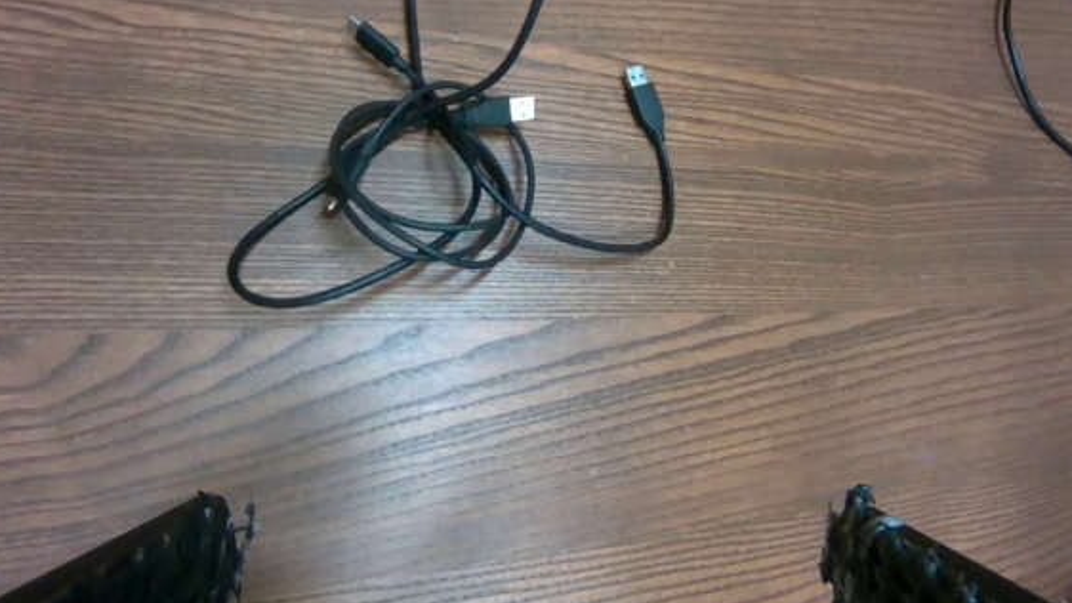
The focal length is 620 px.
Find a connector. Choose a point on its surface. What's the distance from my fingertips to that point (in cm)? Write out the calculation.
Where the fingertips would meet: at (535, 531), depth ≈ 9.5 cm
Connector: at (639, 90), depth ≈ 37.0 cm
Ahead = object depth − fingertip depth = 37.0 − 9.5 = 27.5 cm
Right of the fingertips ≈ 6.0 cm
Down from the fingertips ≈ -16.6 cm
Total distance = √(ahead² + right² + down²) = √(27.5² + 6.0² + (-16.6)²) = 32.7 cm
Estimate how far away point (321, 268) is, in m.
0.30
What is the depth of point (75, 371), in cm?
26.4
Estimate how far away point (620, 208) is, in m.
0.36
